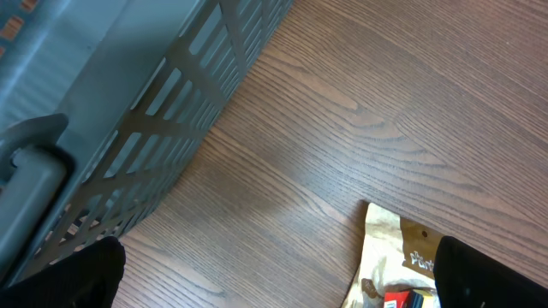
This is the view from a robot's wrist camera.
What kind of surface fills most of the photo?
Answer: It is a brown surface with a wood-grain pattern.
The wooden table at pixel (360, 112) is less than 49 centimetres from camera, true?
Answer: Yes
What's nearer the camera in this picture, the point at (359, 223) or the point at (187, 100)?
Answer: The point at (187, 100) is in front.
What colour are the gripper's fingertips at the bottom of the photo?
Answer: The gripper's fingertips are black.
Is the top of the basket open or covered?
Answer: The top of the basket is open.
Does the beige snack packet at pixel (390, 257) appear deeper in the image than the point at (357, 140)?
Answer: No
